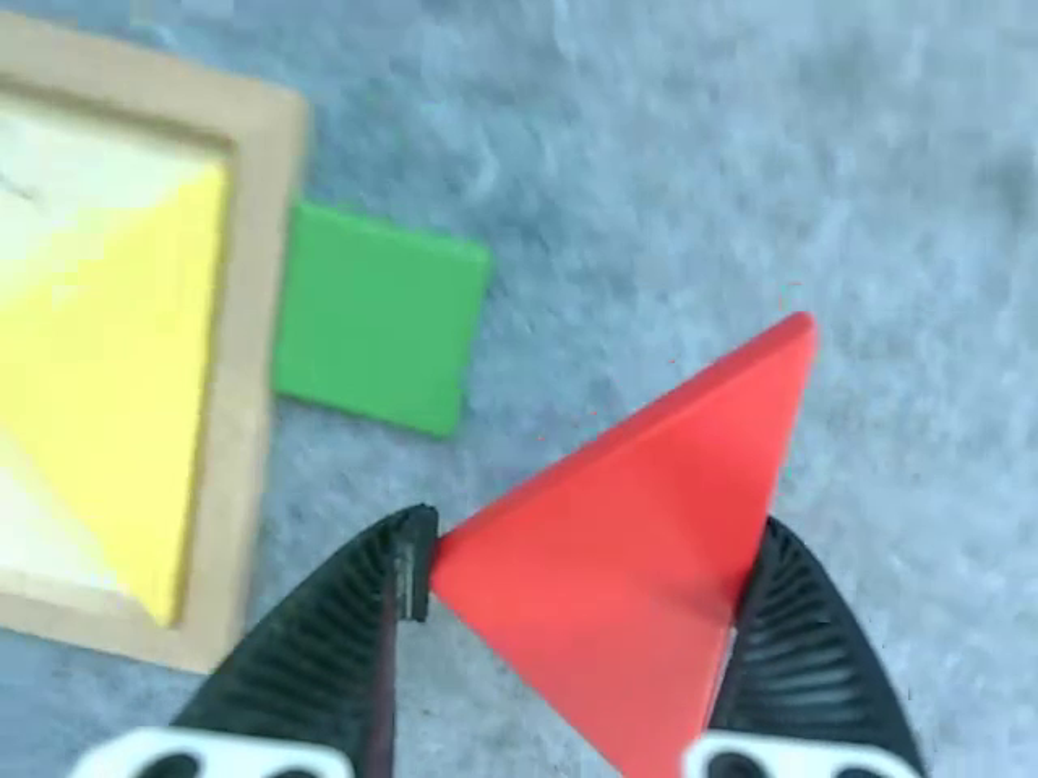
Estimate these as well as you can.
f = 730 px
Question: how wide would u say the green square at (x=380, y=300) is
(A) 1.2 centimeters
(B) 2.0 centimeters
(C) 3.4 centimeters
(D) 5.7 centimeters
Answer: (C) 3.4 centimeters

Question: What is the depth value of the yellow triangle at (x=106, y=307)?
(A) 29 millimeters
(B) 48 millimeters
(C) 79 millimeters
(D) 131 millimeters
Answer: (D) 131 millimeters

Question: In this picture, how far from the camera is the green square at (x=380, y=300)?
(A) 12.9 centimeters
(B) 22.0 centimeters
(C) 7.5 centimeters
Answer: (A) 12.9 centimeters

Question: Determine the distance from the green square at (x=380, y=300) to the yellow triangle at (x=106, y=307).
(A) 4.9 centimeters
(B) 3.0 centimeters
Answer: (A) 4.9 centimeters

